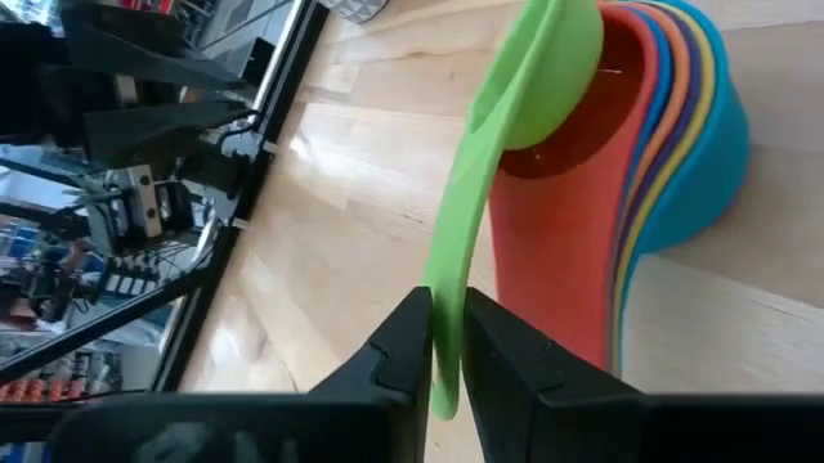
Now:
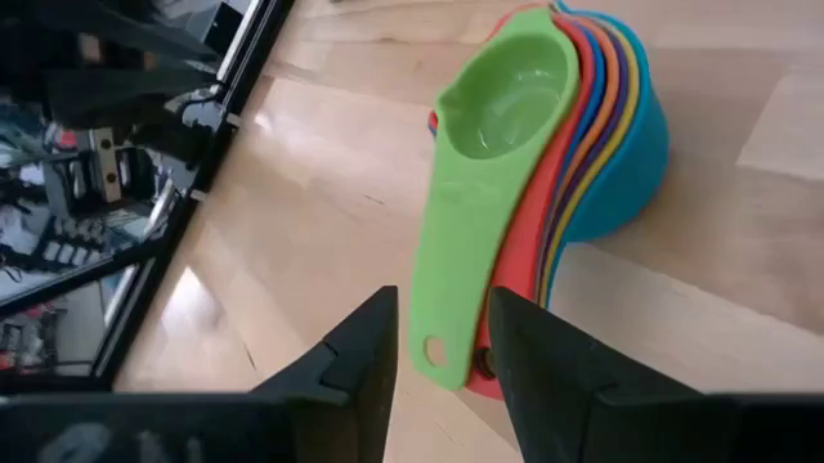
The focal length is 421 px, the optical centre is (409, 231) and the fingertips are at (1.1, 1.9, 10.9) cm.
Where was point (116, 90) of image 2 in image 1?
[151, 126]
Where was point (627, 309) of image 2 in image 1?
[711, 326]
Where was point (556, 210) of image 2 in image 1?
[626, 217]
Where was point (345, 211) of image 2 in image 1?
[384, 232]
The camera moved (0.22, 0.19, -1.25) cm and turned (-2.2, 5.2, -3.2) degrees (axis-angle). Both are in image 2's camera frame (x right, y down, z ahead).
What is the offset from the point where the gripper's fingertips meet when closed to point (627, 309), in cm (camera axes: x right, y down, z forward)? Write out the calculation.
In image 1: (711, 326)
Lens distortion: small
Without the rotation = (711, 326) rotated by (2.2, -5.2, 3.2) degrees = (650, 319)
Disparity in x = 650 − 627 = 23 px
Pixels from centre = 650 − 409 = 241 px
Depth = (focal length × move right − pixels from centre × move ahead) / disparity = (421 × 0.22 − 241 × (-1.25)) / 23 = (92.62 − (-301.25)) / 23 = 393.87 / 23 = 17.1 cm
Right of the camera = (x − centre x) × depth / focal length = (627 − 409) × 17.1 / 421 = 8.9 cm
Down from the camera = (y − centre y) × depth / focal length = (309 − 231) × 17.1 / 421 = 3.2 cm
From the fingertips = (right, down, depth) − fingertips = (8.9, 3.2, 17.1) − (1.1, 1.9, 10.9) = (7.8, 1.3, 6.2) cm
Between the fingers? no
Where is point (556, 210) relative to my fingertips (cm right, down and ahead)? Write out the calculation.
In image 1: (626, 217)
Lens distortion: small
Without the rotation = (626, 217) rotated by (2.2, -5.2, 3.2) degrees = (581, 212)
Disparity in x = 581 − 556 = 25 px
Pixels from centre = 581 − 409 = 172 px
Depth = (focal length × move right − pixels from centre × move ahead) / disparity = (421 × 0.22 − 172 × (-1.25)) / 25 = (92.62 − (-215)) / 25 = 307.62 / 25 = 12.3 cm
Right of the camera = (x − centre x) × depth / focal length = (556 − 409) × 12.3 / 421 = 4.3 cm
Down from the camera = (y − centre y) × depth / focal length = (210 − 231) × 12.3 / 421 = -0.6 cm
From the fingertips = (right, down, depth) − fingertips = (4.3, -0.6, 12.3) − (1.1, 1.9, 10.9) = (3.2, -2.5, 1.4) cm
Between the fingers? no
